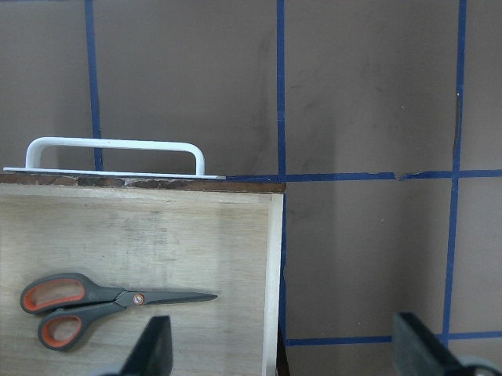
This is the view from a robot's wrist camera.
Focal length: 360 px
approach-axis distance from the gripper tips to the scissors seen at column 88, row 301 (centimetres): 20.7
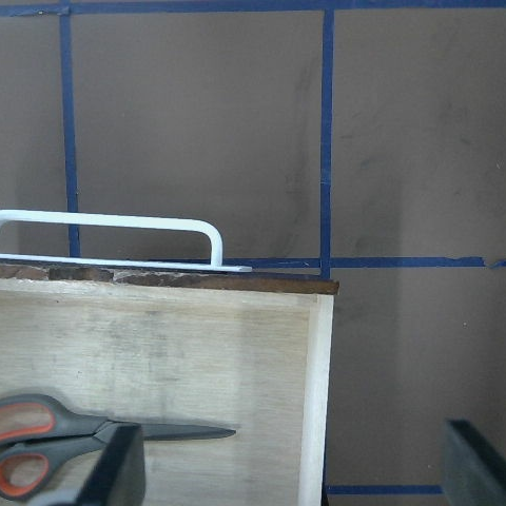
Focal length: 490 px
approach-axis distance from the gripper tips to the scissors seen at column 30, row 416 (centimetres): 19.9
